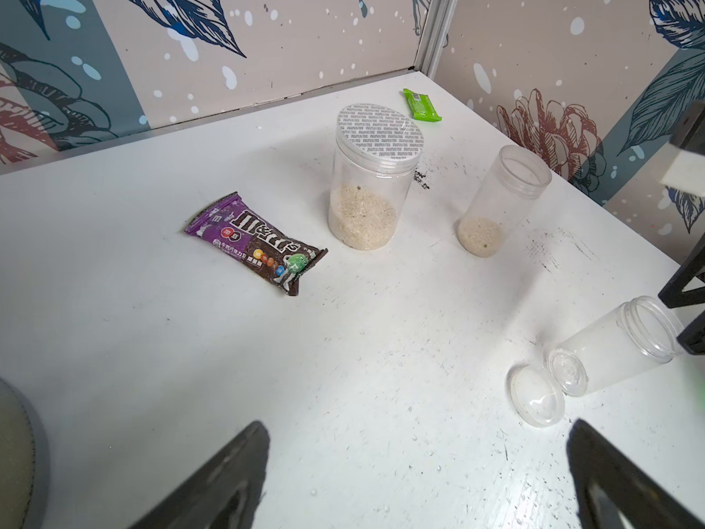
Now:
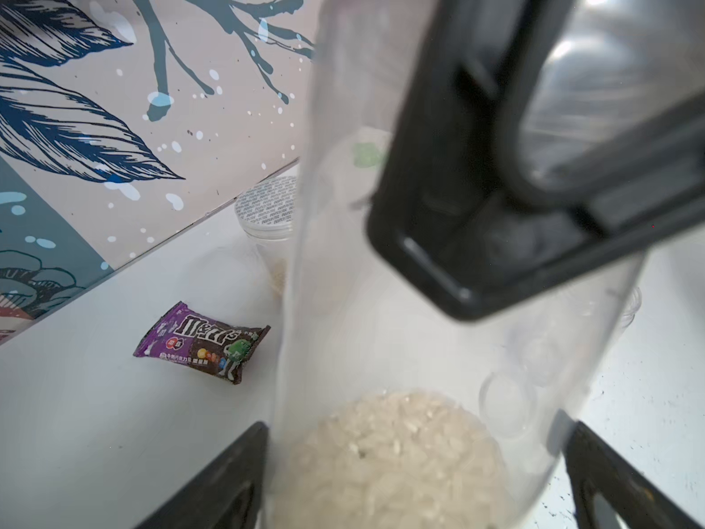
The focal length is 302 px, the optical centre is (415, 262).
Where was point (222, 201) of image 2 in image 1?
[273, 97]
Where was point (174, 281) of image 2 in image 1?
[221, 166]
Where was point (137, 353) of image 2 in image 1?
[187, 230]
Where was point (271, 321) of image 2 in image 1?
[322, 244]
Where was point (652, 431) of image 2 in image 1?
[633, 447]
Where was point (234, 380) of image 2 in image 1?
[290, 291]
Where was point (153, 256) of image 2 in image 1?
[199, 130]
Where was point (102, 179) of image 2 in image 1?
[166, 23]
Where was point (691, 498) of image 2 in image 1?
hidden
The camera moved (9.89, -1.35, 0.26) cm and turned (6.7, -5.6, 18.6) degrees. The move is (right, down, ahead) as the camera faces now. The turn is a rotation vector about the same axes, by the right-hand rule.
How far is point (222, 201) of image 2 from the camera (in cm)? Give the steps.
In image 1: (273, 97)
Lens distortion: small, but non-square pixels can throw off triangulation
Depth ≈ 52.8 cm
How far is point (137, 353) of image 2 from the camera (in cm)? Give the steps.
In image 1: (187, 230)
Lens distortion: small
Corrected for the turn = (187, 230) rotated by (-6.7, 5.6, -18.6) degrees = (235, 331)
Shift in x = 235 - 137 = 98 px
Pixels from centre = 235 - 415 = -180 px
Depth = (focal length × move right - pixels from centre × move ahead) / shift = (302 × 9.89 - (-180) × 0.26) / 98 = (2986.78 - (-46.8)) / 98 = 3033.58 / 98 = 31.0 cm
